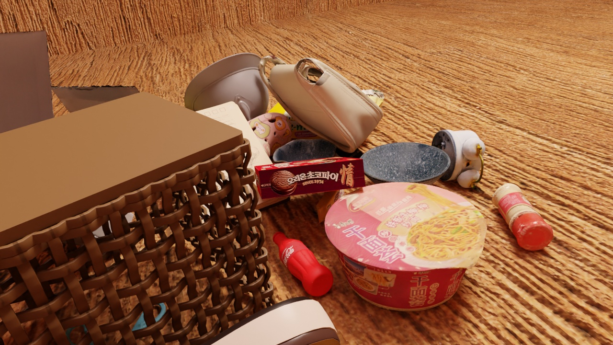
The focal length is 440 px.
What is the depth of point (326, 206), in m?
0.666
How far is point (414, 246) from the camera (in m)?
0.478
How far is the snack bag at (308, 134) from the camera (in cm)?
95.1
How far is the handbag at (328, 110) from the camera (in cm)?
78.3
